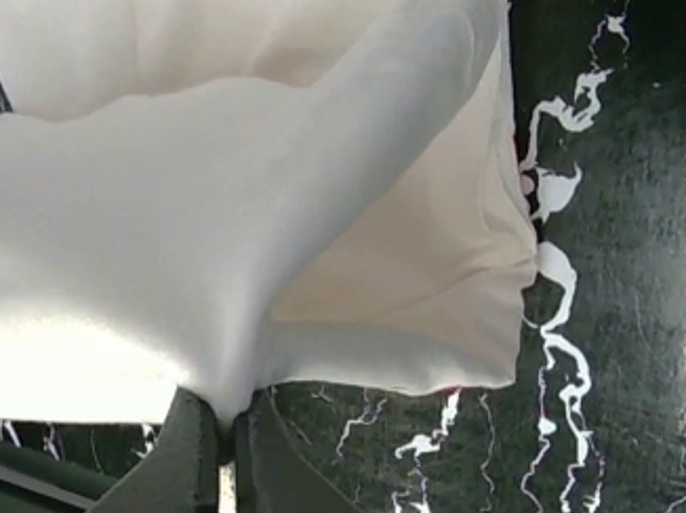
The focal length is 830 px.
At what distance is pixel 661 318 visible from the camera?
31.1cm

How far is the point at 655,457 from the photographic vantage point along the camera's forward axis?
0.329 meters

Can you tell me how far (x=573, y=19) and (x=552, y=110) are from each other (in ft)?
0.101

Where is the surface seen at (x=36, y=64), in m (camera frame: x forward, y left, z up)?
(0.379, 0.145, 0.091)

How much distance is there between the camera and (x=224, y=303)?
0.145 m

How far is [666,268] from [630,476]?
0.288ft

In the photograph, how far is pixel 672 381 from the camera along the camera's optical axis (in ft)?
1.041

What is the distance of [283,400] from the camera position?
0.398 m

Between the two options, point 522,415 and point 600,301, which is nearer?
point 600,301

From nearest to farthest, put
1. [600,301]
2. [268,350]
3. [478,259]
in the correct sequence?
1. [268,350]
2. [478,259]
3. [600,301]

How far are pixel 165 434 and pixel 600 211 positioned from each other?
0.231 m

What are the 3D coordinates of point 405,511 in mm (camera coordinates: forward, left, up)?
(389, -28, -121)

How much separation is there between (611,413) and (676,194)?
8.9 centimetres

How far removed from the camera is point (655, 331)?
0.314m

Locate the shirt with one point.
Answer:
[125,219]

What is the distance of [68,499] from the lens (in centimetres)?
50.1

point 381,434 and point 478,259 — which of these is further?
point 381,434

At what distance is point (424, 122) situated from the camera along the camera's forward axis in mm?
200
